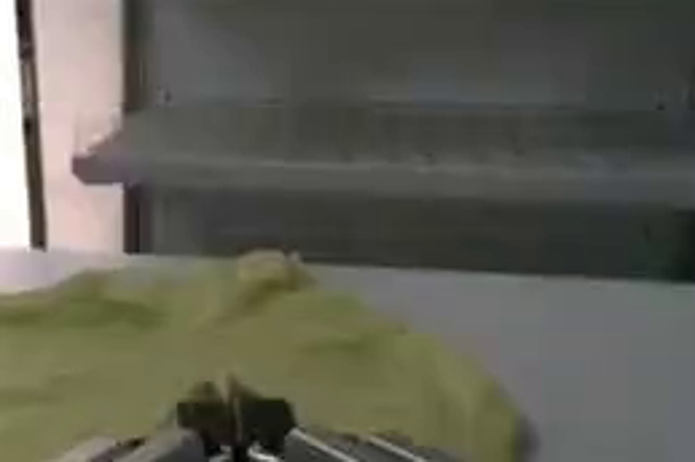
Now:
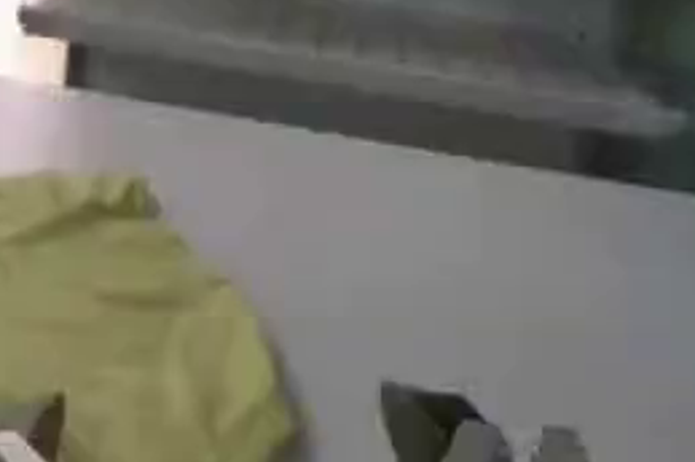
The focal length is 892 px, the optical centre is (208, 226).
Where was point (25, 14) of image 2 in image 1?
[79, 163]
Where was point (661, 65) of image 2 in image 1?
out of view
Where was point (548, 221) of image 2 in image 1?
out of view
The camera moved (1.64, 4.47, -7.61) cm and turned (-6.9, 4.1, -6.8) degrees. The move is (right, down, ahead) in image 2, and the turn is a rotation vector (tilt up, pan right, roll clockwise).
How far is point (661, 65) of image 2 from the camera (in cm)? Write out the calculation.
In image 1: out of view, so can't triangulate
Depth by eye ≈ 138.7 cm
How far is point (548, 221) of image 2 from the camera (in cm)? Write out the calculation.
In image 1: out of view, so can't triangulate
Depth by eye ≈ 57.4 cm
